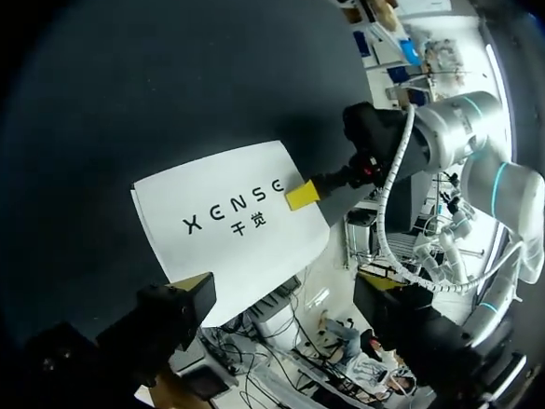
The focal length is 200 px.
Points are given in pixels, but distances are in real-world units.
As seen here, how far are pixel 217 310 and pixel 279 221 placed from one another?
11.5 centimetres

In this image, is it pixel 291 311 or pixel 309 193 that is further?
pixel 291 311

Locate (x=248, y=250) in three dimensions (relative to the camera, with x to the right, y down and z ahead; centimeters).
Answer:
(-2.4, 4.5, 19.0)

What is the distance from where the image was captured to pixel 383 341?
6.5cm

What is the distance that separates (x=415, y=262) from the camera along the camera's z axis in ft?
4.668

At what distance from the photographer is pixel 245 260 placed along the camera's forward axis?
186 millimetres

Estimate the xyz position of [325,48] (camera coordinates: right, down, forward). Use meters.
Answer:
(0.123, -0.390, 0.361)

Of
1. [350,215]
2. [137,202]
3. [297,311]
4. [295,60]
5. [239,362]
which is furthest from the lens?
[350,215]

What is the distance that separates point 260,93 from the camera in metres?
0.277

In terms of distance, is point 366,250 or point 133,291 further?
point 366,250

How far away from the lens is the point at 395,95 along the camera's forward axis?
251.0 cm

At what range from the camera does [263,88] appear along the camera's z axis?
27.9 centimetres

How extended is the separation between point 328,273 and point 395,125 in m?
1.794

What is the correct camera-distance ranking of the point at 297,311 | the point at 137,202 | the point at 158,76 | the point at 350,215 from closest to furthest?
the point at 137,202
the point at 158,76
the point at 297,311
the point at 350,215

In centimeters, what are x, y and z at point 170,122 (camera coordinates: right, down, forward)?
(-12.9, -10.2, 20.5)

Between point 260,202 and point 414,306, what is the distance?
0.173m

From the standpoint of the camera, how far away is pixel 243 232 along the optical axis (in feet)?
0.632

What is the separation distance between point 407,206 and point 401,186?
0.124 meters

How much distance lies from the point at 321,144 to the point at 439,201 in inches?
150.88

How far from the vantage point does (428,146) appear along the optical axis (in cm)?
17.9

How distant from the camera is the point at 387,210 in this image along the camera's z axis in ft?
3.499

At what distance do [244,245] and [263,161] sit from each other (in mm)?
99
